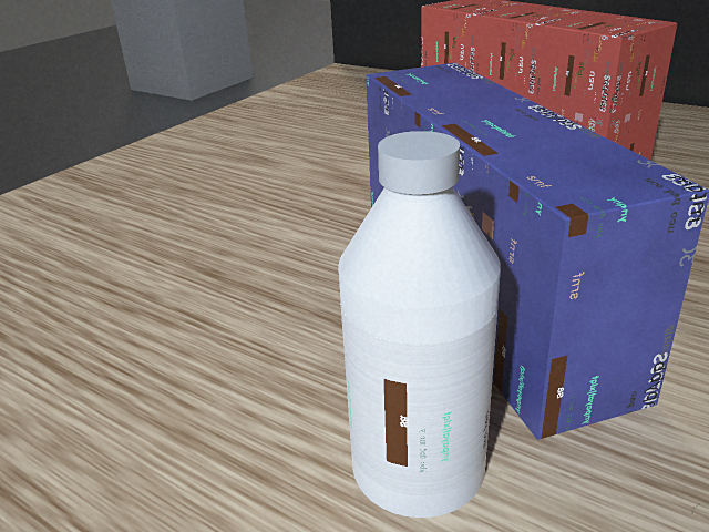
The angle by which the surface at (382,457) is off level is 90°.
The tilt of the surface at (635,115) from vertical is 0°.
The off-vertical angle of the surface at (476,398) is 0°.
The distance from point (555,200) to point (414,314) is 3.6 inches.
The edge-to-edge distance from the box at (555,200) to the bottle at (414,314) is 1.1 inches.
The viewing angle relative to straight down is 59°.
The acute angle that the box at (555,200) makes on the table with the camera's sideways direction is 72°.
